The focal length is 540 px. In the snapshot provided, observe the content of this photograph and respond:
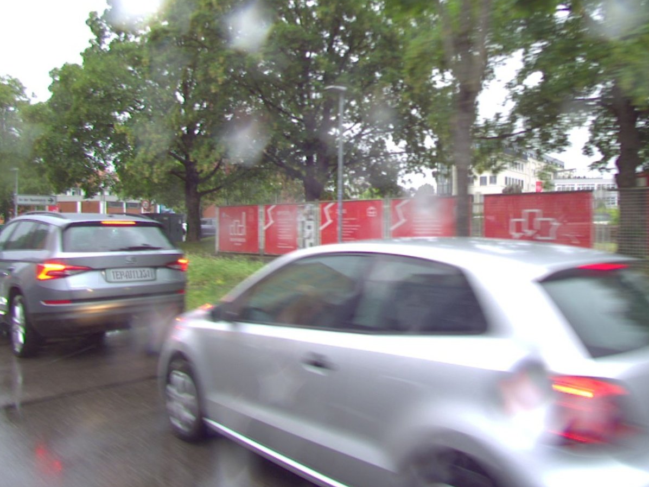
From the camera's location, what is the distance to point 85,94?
18.8m

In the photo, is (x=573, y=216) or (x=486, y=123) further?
(x=486, y=123)

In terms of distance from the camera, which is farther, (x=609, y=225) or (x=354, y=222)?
(x=354, y=222)

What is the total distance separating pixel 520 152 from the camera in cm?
1365

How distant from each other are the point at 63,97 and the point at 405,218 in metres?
14.4

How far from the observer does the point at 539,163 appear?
50.1 feet

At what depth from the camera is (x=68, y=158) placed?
20353mm

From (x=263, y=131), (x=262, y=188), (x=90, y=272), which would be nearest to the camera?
(x=90, y=272)

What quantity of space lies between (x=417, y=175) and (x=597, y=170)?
7.42 metres

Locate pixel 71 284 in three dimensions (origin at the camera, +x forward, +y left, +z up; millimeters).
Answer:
(6145, 2651, -408)

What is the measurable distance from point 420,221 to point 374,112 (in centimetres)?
1278

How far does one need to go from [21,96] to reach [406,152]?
136 feet

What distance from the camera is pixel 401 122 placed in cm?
2188

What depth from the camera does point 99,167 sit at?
23.4 metres

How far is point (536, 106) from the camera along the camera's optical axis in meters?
13.1

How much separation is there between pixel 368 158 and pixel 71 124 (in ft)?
35.1

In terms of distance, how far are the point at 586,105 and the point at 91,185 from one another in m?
23.9

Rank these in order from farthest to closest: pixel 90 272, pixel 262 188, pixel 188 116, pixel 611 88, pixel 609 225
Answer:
pixel 262 188 → pixel 188 116 → pixel 611 88 → pixel 609 225 → pixel 90 272

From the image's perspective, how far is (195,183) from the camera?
1018 inches

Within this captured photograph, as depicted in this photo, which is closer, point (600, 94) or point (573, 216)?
point (573, 216)

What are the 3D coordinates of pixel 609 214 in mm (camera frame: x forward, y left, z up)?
(8969, -4996, 487)

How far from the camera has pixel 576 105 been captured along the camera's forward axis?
1103 cm

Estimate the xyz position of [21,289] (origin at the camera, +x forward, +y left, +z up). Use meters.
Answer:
(6.21, 3.18, -0.46)
